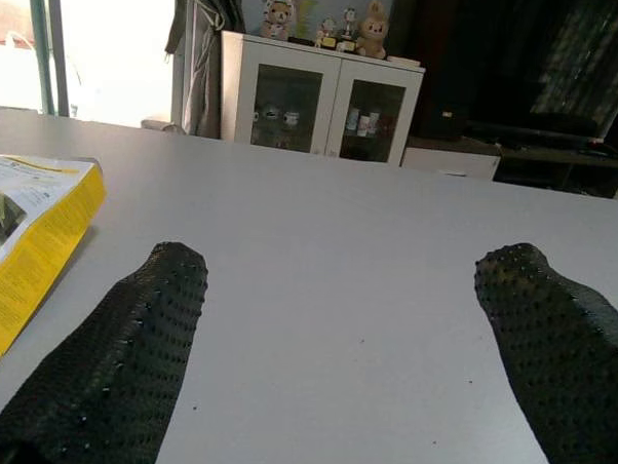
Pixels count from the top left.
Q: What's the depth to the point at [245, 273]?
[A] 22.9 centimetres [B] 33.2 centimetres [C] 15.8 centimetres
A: [B]
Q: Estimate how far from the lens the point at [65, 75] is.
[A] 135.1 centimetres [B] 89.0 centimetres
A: [A]
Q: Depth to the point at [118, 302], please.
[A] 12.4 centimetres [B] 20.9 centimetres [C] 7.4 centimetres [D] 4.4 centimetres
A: [C]
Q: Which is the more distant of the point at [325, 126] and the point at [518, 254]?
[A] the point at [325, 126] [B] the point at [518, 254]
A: [A]
